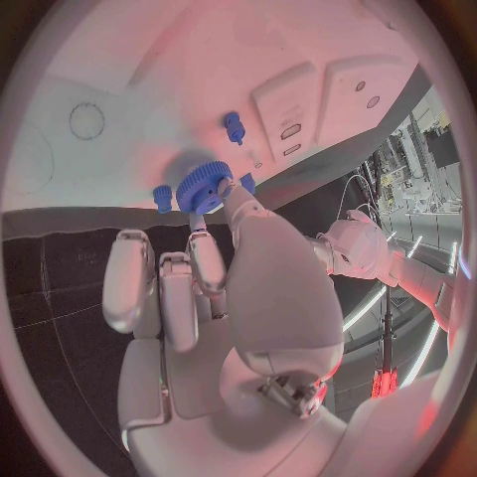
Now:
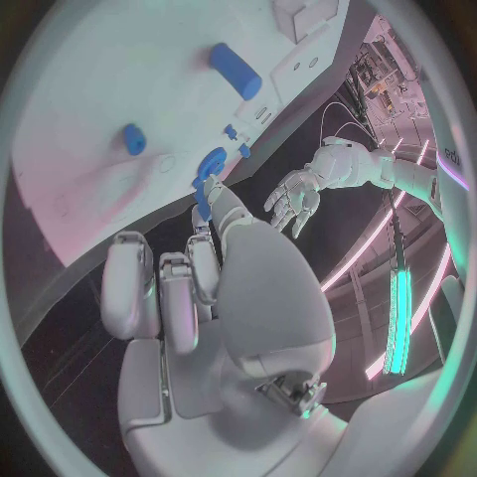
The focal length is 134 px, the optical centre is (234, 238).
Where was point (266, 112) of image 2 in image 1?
[296, 138]
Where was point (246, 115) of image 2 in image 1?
[270, 113]
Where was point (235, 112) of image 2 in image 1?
[252, 92]
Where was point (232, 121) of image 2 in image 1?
[240, 110]
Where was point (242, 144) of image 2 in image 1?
[248, 174]
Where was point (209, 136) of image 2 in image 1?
[189, 110]
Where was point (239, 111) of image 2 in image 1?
[261, 94]
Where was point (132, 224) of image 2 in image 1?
[49, 208]
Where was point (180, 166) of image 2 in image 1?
[124, 145]
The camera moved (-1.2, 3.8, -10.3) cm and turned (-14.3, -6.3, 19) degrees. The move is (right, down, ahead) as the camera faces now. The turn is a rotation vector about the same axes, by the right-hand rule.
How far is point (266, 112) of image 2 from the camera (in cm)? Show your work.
In image 1: (296, 138)
Lens distortion: too large to triangulate
Depth ≈ 19.5 cm
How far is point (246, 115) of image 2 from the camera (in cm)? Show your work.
In image 1: (270, 113)
Lens distortion: too large to triangulate
Depth ≈ 16.6 cm
